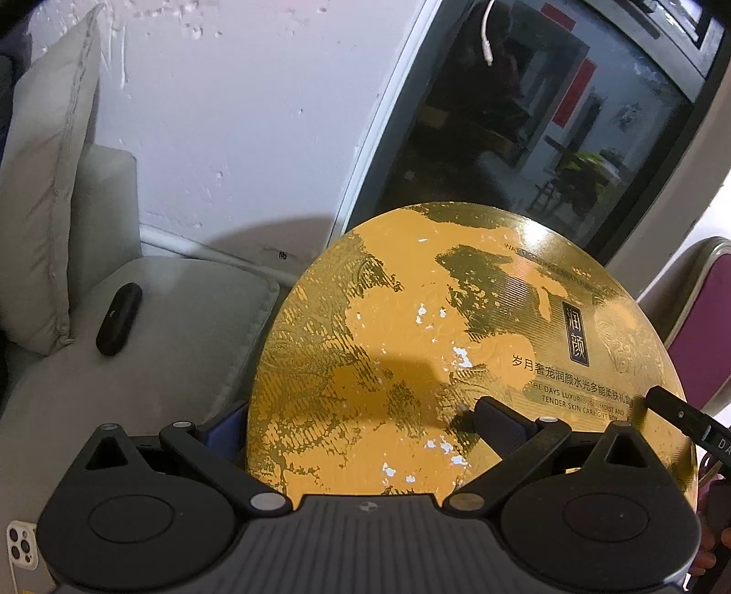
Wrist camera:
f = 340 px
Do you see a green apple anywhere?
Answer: No
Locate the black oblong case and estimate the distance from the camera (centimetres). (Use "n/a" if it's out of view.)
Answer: column 119, row 320, 31 cm
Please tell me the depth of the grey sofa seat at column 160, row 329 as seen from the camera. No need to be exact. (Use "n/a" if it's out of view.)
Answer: About 34 cm.
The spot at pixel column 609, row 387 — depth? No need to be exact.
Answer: Around 18 cm.
